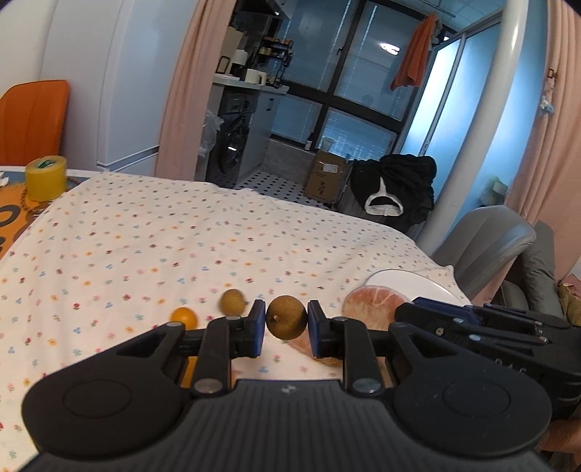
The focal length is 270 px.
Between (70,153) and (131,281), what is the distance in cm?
88.2

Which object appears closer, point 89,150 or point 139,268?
point 139,268

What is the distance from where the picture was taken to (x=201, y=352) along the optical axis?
76 mm

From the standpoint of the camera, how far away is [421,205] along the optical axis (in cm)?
113.1

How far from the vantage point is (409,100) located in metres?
2.233

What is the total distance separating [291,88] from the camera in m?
2.478

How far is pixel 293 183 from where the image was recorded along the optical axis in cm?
279.3

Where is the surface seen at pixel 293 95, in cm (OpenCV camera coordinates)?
(5.5, -153.4, 250.8)

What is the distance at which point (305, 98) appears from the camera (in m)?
2.493

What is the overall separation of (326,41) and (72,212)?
286.1 cm

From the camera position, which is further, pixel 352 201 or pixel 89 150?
pixel 352 201

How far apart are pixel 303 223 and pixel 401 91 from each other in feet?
8.369

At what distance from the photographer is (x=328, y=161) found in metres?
2.443

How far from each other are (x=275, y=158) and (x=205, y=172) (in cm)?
133.3

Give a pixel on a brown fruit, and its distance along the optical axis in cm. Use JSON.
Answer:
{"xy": [286, 317], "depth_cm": 13.8}

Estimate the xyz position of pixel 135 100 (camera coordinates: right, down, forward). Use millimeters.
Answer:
(-540, -506, 750)

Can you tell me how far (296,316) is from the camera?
139 mm

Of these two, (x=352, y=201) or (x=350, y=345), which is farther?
(x=352, y=201)
